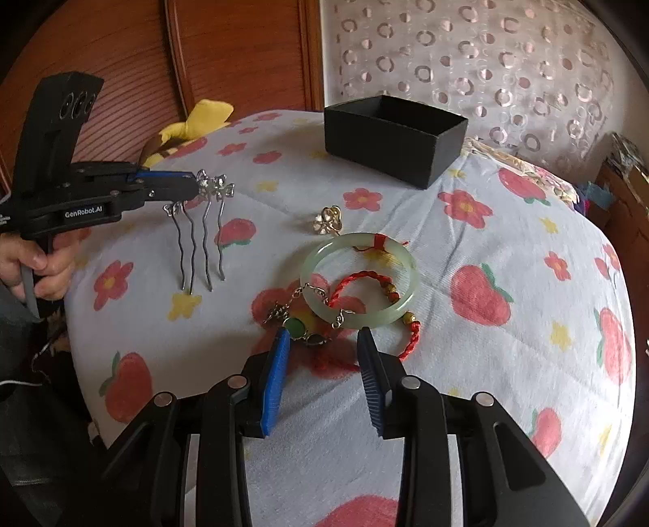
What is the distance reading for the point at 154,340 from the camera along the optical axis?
0.132 m

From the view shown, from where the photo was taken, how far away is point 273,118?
388 millimetres

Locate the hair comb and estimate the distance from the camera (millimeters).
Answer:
(203, 231), 194 millimeters

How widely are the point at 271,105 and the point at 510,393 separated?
1.275 metres

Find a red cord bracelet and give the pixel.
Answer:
(413, 331)

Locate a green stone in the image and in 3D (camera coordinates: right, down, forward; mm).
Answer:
(296, 326), at (-14, 29, 131)

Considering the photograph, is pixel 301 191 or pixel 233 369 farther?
pixel 301 191

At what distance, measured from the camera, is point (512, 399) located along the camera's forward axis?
0.097 meters

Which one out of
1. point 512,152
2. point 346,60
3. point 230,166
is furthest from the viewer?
point 346,60

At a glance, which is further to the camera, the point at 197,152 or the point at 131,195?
the point at 197,152

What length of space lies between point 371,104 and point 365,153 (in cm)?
11.2

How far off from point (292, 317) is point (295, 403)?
0.161ft

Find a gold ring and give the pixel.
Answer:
[329,221]

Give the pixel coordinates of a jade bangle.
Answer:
[359,280]

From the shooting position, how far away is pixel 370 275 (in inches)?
6.04

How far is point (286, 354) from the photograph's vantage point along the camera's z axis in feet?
0.346

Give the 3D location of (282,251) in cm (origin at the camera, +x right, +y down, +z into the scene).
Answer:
(-2.9, -1.5, 17.3)

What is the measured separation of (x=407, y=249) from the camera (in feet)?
0.556

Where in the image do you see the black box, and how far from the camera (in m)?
[394, 138], 0.199 m

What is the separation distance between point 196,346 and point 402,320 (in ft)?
0.397

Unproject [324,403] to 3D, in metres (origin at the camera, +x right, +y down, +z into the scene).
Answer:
(0.000, 0.063, 0.110)

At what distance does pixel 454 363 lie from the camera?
0.116 m

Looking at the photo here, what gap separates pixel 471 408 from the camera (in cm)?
6.1
